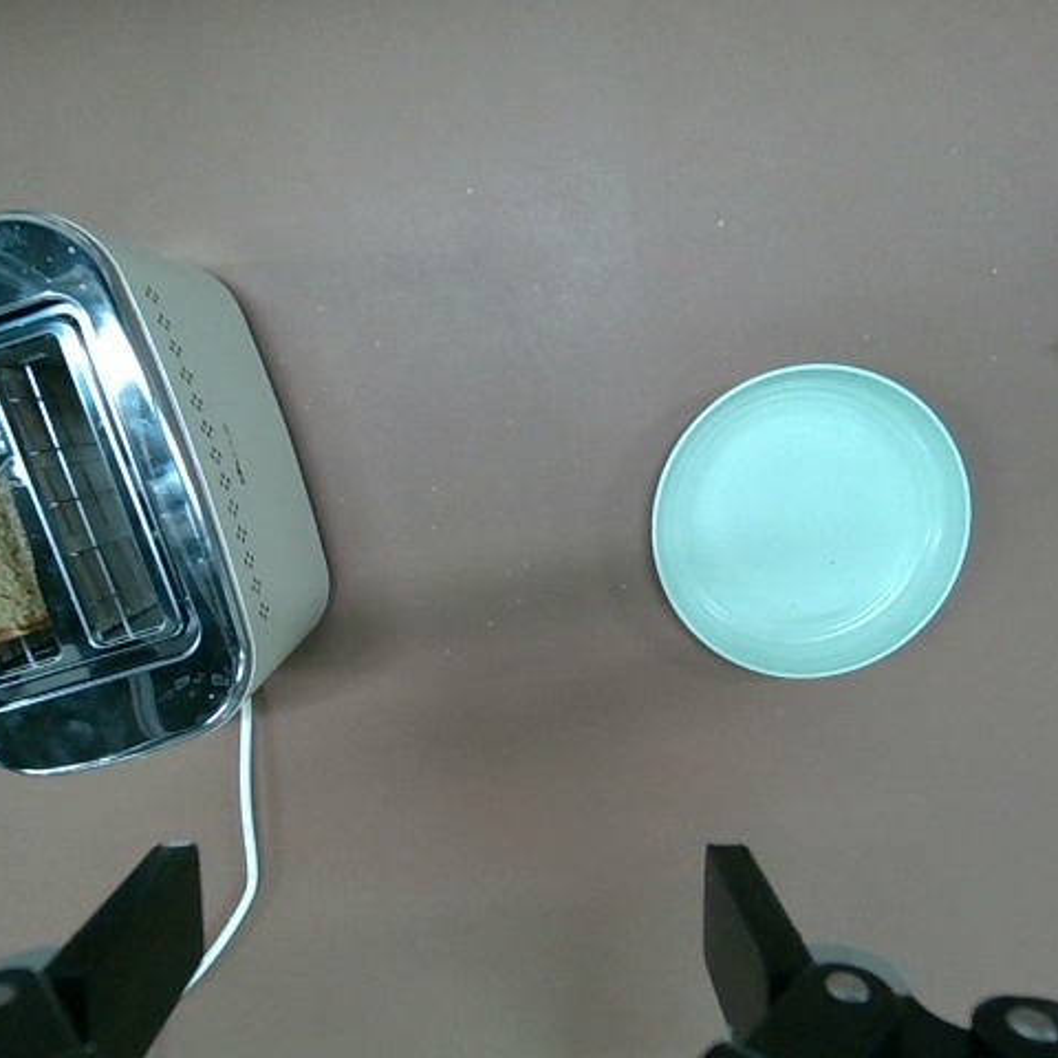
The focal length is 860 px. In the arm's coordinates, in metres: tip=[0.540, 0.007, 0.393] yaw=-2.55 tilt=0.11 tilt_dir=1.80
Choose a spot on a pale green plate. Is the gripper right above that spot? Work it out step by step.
Pale green plate: at (814, 521)
Going straight down, the gripper lands at: (518, 514)
Gap right in the image ≈ 0.192 m
Gap up in the image ≈ -0.007 m
Image right, in the arm's axes = (cos(yaw), sin(yaw)) = (cos(-2.55), sin(-2.55)) = (-0.830, -0.558)
Image up, in the arm's axes = (-sin(yaw), cos(yaw)) = (0.558, -0.830)
Move = gap right × image right + gap up × image up = 0.192 × (-0.830, -0.558) + (-0.007) × (0.558, -0.830) = (-0.163, -0.101) m
Goal = tip + move = (0.540, 0.007) + (-0.163, -0.101) = (0.377, -0.094) m
Distance to move = √((-0.163)² + (-0.101)²) = 0.192 m
Lined up (within 0.02 m)? 0.192 ≥ 0.02, so no
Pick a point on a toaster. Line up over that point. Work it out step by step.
Toaster: at (217, 486)
Going straight down, the gripper lands at: (518, 514)
Gap right in the image ≈ -0.135 m
Gap up in the image ≈ 0.043 m
Image right, in the arm's axes = (cos(yaw), sin(yaw)) = (cos(-2.55), sin(-2.55)) = (-0.830, -0.558)
Image up, in the arm's axes = (-sin(yaw), cos(yaw)) = (0.558, -0.830)
Move = gap right × image right + gap up × image up = -0.135 × (-0.830, -0.558) + 0.043 × (0.558, -0.830) = (0.136, 0.040) m
Goal = tip + move = (0.540, 0.007) + (0.136, 0.040) = (0.676, 0.047) m
Distance to move = √(0.136² + 0.040²) = 0.142 m
Lined up before the move (within 0.02 m)? 0.142 ≥ 0.02, so no
